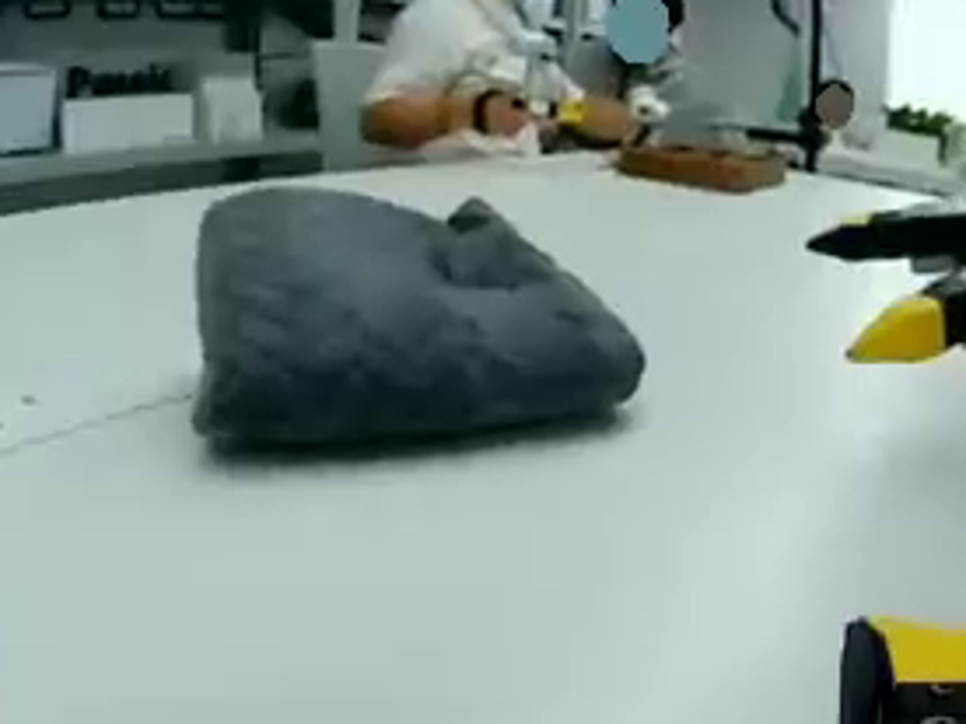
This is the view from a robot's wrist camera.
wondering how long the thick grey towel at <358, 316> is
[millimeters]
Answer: around 183 millimeters
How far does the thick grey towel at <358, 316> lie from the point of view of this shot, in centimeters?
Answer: around 30.2 centimeters
